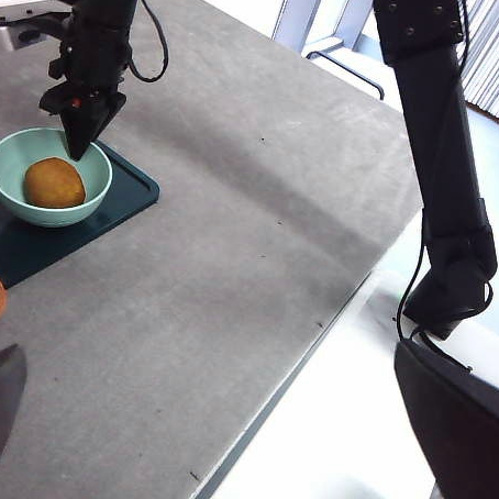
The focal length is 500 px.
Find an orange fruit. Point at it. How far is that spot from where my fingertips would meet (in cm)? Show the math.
Where the fingertips would meet: at (216, 355), depth: about 12.3 cm
Orange fruit: at (54, 184), depth: about 52.5 cm
Ahead = object depth - fingertip depth = 52.5 - 12.3 = 40.2 cm
Right of the fingertips: about -16.7 cm
Down from the fingertips: about -8.4 cm
Straight-line distance = sqrt(ahead^2 + right^2 + down^2) = sqrt(40.2^2 + (-16.7)^2 + (-8.4)^2) = 44.3 cm
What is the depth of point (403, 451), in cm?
47.1
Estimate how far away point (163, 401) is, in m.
0.439
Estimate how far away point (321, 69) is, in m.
1.067
